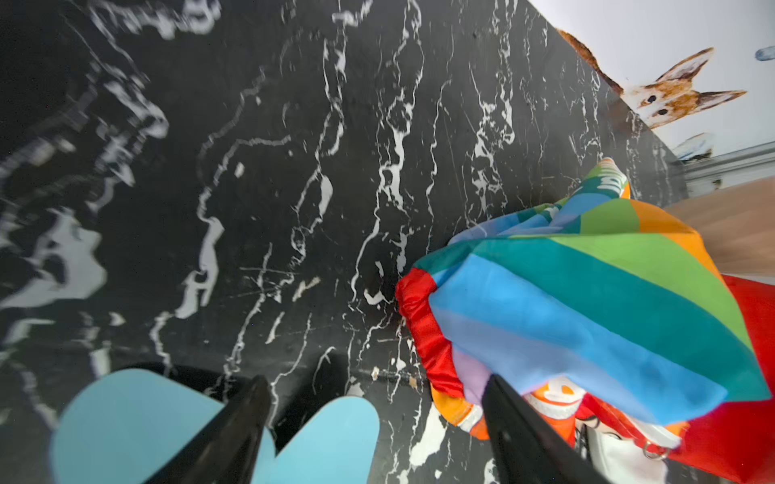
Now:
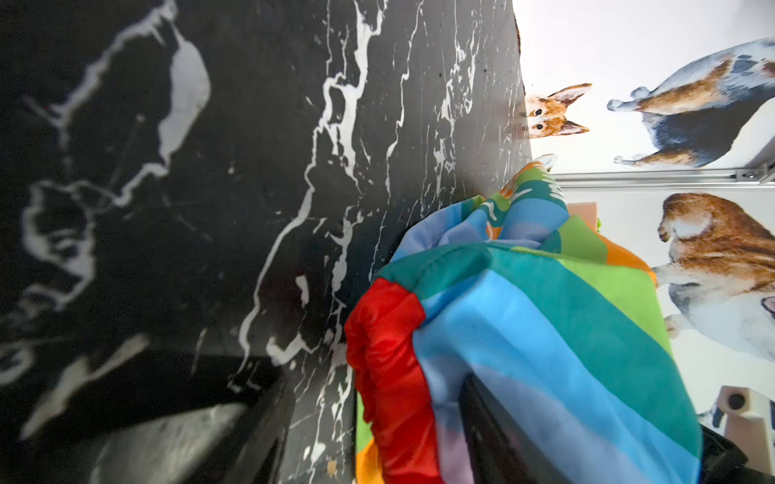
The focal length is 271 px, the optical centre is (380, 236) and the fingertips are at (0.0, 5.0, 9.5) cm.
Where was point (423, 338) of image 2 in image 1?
[434, 297]
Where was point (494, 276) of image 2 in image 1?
[475, 258]
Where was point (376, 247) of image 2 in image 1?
[427, 247]
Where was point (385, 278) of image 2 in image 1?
[414, 266]
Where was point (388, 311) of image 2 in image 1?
[412, 282]
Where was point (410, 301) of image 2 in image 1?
[426, 276]
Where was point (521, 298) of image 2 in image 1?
[497, 269]
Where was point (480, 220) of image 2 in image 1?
[535, 222]
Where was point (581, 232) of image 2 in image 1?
[611, 212]
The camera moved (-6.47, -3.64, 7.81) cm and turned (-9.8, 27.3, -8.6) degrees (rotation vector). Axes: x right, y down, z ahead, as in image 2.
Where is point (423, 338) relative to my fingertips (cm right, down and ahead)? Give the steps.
Same point in image 1: (434, 297)
Lens distortion: small
With the camera's turn undone = (434, 297) rotated by (9.8, -27.3, 8.6) degrees = (296, 247)
Disparity in x = 296 − 423 = -127 px
Pixels from centre = 296 − 380 = -84 px
Depth = (focal length × move right − pixels from centre × move ahead) ÷ disparity = (271 × (-6.47) − (-84) × 7.81) ÷ (-127) = (-1753.37 − (-656.04)) ÷ (-127) = -1097.33 ÷ (-127) = 8.6 cm
Right of the camera ≈ 1.4 cm
Down from the camera ≈ 3.0 cm
Offset = (right, down, depth) − fingertips = (1.4, 3.0, 8.6) − (0.0, 5.0, 9.5) = (1.4, -2.0, -0.9) cm
Would the fingertips close on that exact spot? no
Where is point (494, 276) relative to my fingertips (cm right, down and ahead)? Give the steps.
Same point in image 1: (475, 258)
Lens distortion: small
With the camera's turn undone = (475, 258) rotated by (9.8, -27.3, 8.6) degrees = (341, 215)
Disparity in x = 341 − 494 = -153 px
Pixels from centre = 341 − 380 = -39 px
Depth = (focal length × move right − pixels from centre × move ahead) ÷ disparity = (271 × (-6.47) − (-39) × 7.81) ÷ (-153) = (-1753.37 − (-304.59)) ÷ (-153) = -1448.78 ÷ (-153) = 9.5 cm
Right of the camera = (x − centre x) × depth ÷ focal length = (494 − 380) × 9.5 ÷ 271 = 4.0 cm
Down from the camera = (y − centre y) × depth ÷ focal length = (276 − 236) × 9.5 ÷ 271 = 1.4 cm
Offset = (right, down, depth) − fingertips = (4.0, 1.4, 9.5) − (0.0, 5.0, 9.5) = (4.0, -3.6, 0.0) cm
Would the fingertips close on that exact spot? no
